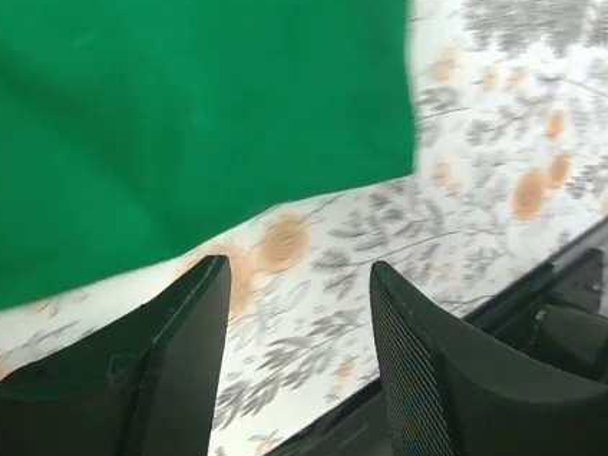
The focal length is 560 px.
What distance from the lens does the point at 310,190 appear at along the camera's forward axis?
0.864 feet

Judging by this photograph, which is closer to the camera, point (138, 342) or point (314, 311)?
point (138, 342)

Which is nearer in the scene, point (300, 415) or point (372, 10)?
point (372, 10)

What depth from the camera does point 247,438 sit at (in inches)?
11.82

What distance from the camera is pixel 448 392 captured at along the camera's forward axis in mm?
70

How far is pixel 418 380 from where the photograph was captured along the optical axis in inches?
3.42

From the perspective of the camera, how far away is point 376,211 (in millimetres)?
317

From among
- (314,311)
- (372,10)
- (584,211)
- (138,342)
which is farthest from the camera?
(584,211)

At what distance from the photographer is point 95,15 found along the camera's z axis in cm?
18.6

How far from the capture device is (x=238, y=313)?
276 mm

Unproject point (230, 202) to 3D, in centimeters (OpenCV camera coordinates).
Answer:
(-3.2, -1.1, 24.1)

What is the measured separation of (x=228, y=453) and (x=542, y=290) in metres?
0.28

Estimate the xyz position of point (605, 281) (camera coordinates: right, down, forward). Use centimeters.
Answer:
(28.4, 5.0, 53.0)

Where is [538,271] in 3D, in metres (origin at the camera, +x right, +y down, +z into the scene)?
(0.188, 0.035, 0.452)

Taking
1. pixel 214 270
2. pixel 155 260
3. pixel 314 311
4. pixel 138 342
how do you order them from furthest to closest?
pixel 314 311 → pixel 155 260 → pixel 214 270 → pixel 138 342

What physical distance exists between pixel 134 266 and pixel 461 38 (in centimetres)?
22.7

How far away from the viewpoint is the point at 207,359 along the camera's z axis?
0.395 feet

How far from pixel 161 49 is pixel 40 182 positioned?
0.07 meters

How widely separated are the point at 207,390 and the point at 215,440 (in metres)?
0.18

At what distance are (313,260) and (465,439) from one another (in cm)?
23.5

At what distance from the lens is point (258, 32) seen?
0.23 meters

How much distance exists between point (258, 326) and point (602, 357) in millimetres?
265
